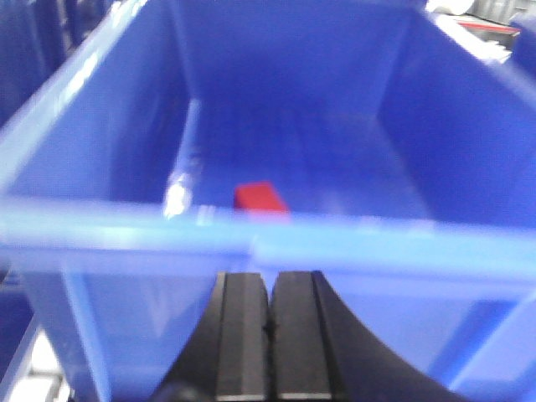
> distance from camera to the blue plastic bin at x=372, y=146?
56.2cm
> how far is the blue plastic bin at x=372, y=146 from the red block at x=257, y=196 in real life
23.6cm
